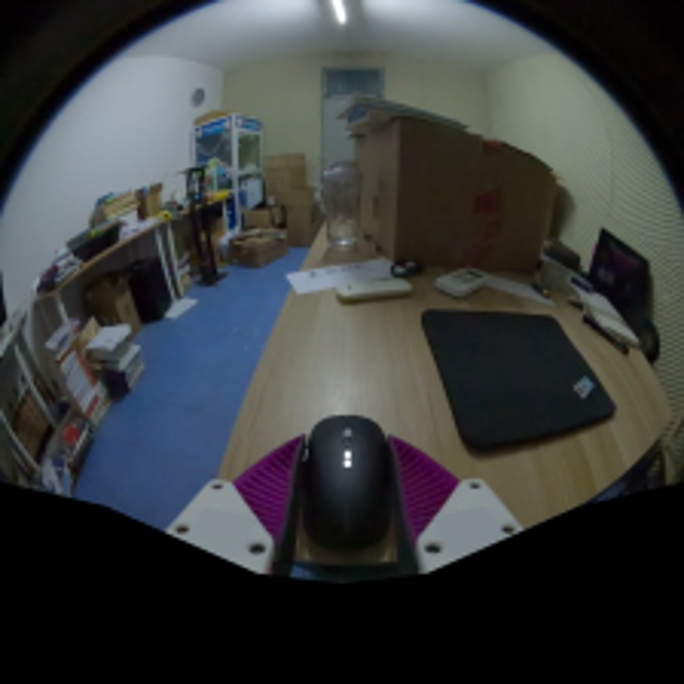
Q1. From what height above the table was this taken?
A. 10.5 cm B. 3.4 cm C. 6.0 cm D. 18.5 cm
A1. D

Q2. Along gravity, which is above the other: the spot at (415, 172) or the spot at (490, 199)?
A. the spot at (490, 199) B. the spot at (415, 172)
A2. B

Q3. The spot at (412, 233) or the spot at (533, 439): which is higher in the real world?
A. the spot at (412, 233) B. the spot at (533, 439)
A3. A

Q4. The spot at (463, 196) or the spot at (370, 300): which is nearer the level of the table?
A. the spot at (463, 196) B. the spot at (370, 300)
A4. B

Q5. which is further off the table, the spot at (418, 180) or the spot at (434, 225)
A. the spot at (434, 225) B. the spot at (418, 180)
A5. B

